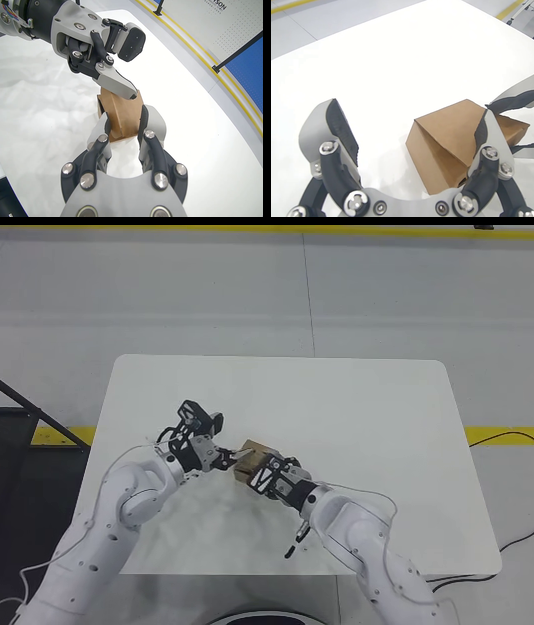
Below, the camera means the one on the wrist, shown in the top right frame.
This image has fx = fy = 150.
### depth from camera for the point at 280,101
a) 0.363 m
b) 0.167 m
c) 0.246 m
c

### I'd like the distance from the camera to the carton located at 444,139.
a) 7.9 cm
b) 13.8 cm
b

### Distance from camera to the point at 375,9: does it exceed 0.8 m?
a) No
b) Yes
b

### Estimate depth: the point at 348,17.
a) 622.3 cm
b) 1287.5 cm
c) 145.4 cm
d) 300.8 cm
c

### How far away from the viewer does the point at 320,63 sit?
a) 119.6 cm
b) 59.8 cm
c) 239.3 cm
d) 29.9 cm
d

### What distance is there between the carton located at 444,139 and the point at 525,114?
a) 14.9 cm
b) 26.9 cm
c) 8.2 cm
b

